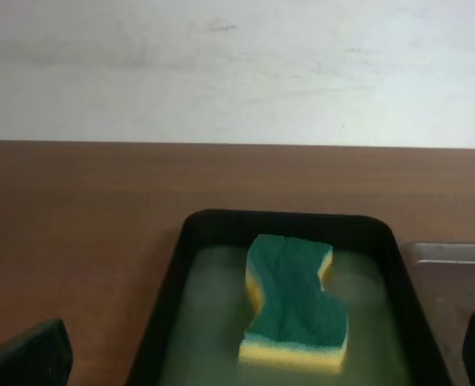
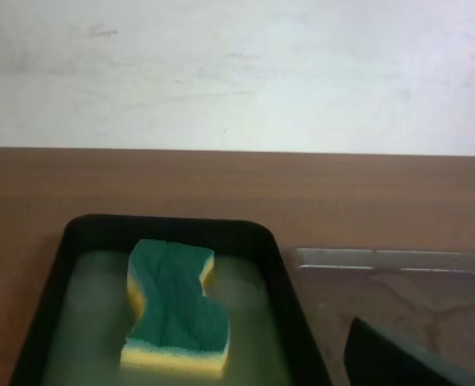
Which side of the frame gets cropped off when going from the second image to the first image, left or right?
right
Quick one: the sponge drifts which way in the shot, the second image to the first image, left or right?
right
